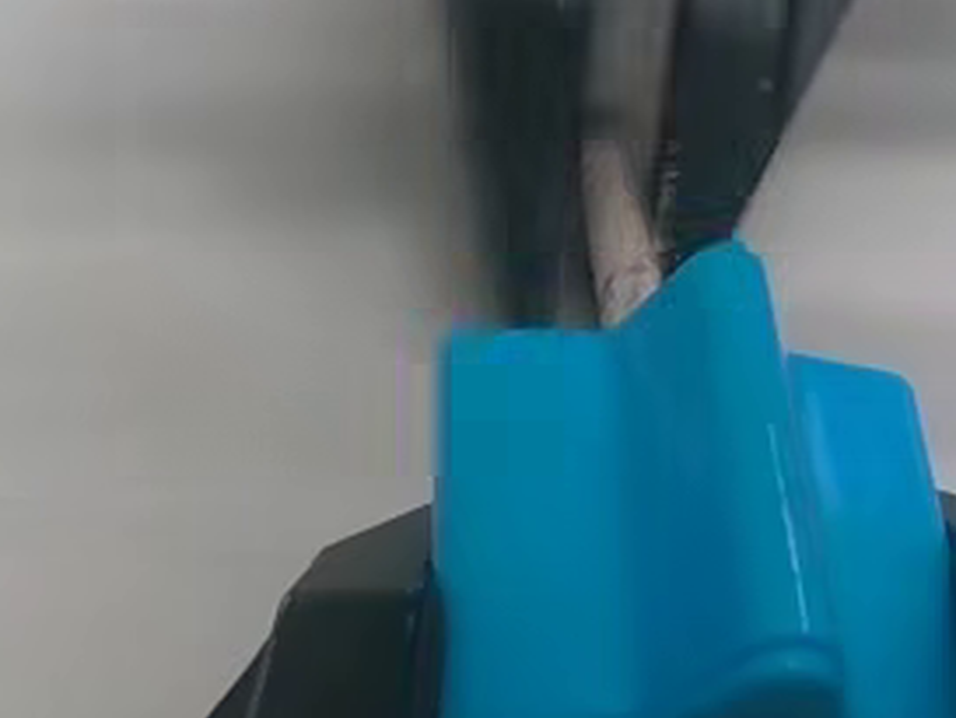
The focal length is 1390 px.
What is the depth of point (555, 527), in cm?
7.9
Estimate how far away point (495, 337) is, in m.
0.087
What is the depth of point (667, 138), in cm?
11.2
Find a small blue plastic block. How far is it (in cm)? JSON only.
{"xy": [691, 534], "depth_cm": 7.4}
